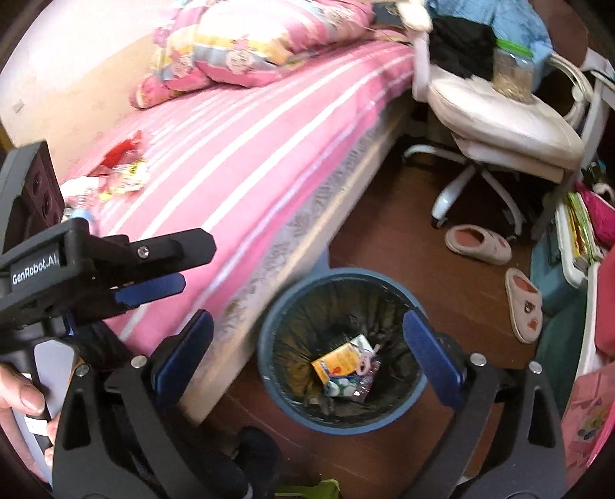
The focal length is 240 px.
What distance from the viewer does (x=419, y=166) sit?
36.84 inches

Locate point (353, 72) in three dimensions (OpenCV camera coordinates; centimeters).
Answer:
(12.1, -46.2, 49.9)

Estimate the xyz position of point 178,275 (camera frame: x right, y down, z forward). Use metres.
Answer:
(-0.105, 0.023, 0.172)

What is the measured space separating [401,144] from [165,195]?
42.76 inches

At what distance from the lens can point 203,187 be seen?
32.9 cm

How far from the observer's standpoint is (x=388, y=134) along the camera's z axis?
0.708 m

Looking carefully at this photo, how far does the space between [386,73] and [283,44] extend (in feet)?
1.071

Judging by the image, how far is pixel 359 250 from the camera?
0.763 meters

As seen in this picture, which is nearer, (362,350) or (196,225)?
(196,225)

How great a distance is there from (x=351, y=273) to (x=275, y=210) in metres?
0.164

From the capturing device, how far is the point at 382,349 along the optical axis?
1.730 ft

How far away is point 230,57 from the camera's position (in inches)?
18.24

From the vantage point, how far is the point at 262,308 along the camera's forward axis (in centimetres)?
44.0

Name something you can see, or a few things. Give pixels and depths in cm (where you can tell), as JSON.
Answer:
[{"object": "blue trash bin", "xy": [269, 346], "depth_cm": 35.7}, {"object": "yellow carton", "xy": [336, 367], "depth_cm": 53.0}, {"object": "white office chair", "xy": [500, 127]}, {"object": "pillow", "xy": [250, 50], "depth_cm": 43.0}, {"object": "pink striped bed", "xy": [269, 134], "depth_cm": 38.6}]

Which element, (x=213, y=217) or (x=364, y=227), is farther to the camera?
(x=364, y=227)

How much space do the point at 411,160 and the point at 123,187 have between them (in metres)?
1.063

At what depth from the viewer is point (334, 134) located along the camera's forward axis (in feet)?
1.491

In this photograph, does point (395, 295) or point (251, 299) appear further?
point (251, 299)
